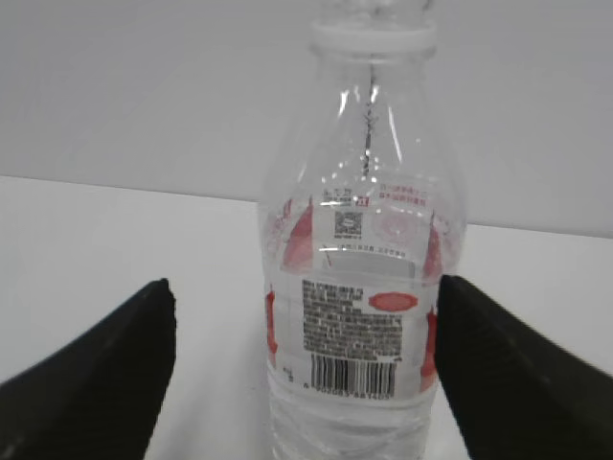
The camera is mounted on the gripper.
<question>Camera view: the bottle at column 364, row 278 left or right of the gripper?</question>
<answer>right</answer>
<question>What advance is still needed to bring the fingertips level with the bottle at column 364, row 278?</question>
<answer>about 1.6 cm</answer>
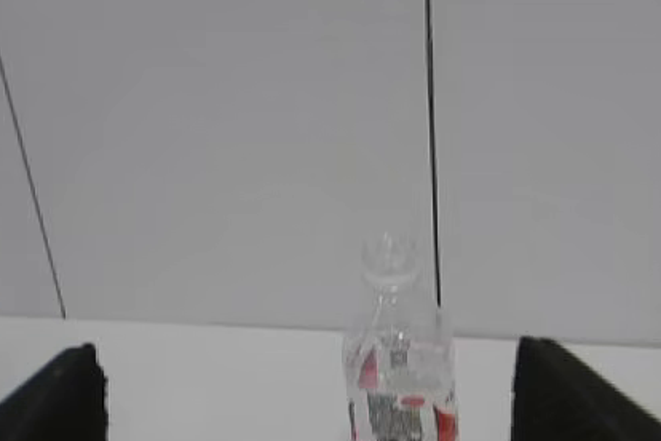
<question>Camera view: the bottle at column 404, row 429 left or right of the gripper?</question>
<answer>right</answer>
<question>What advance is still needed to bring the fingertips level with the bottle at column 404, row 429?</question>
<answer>about 20.9 cm</answer>
